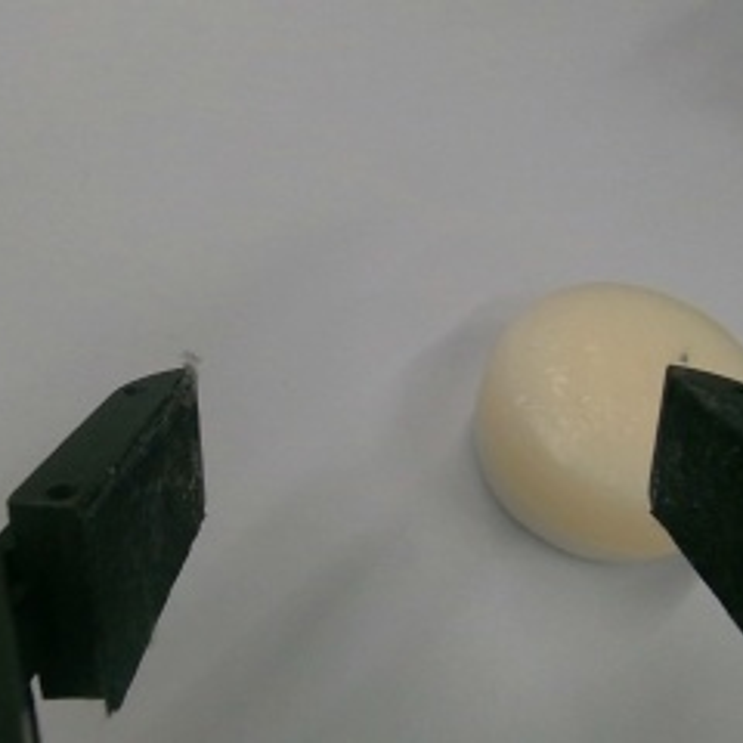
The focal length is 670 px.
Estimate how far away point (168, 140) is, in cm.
24.5
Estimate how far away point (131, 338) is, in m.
0.194
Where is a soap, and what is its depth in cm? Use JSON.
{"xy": [564, 416], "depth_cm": 14.5}
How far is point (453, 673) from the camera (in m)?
0.146
